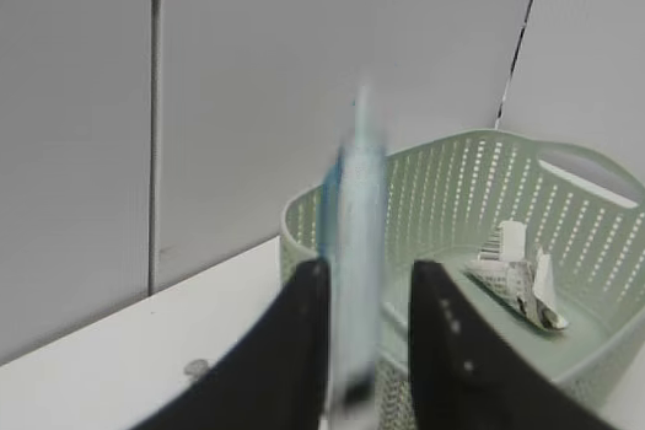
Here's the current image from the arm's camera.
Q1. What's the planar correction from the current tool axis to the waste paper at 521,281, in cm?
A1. right: 10.1 cm, down: 14.6 cm

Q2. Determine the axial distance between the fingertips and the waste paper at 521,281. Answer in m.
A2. 0.229 m

